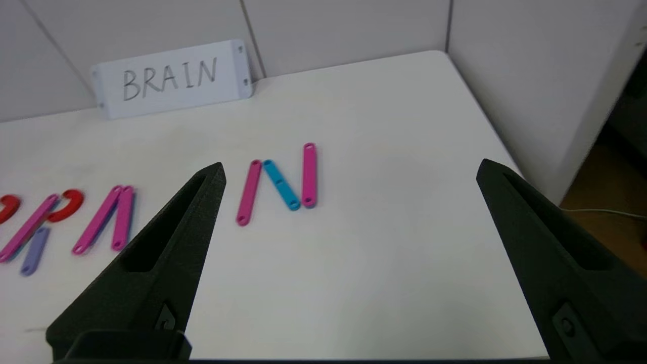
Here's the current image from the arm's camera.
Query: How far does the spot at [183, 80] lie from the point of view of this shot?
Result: approx. 0.682 metres
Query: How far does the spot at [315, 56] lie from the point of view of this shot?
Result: approx. 0.696 metres
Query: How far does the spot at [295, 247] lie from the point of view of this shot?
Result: approx. 0.415 metres
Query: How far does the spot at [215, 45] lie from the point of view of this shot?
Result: approx. 0.663 metres
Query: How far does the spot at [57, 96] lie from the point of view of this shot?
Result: approx. 0.742 metres
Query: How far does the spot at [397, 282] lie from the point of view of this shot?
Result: approx. 0.361 metres
